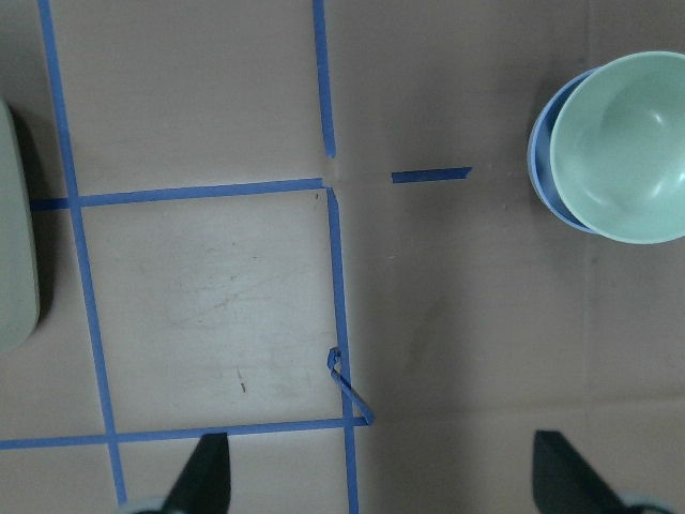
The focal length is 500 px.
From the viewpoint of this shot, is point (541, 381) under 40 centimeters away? No
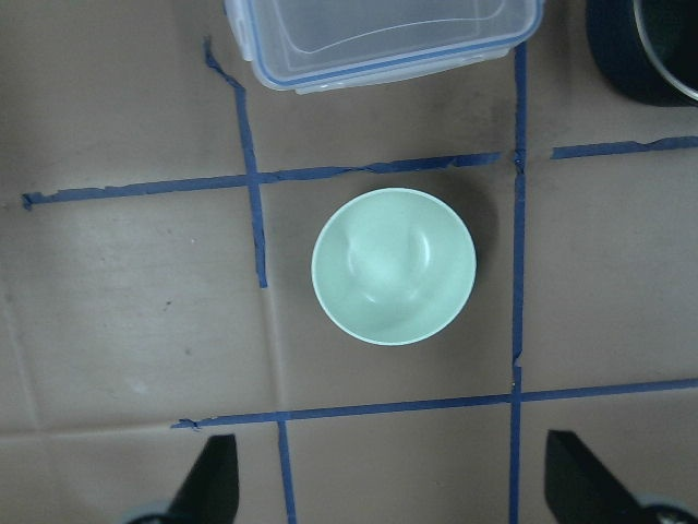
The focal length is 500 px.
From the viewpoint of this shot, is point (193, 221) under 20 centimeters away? No
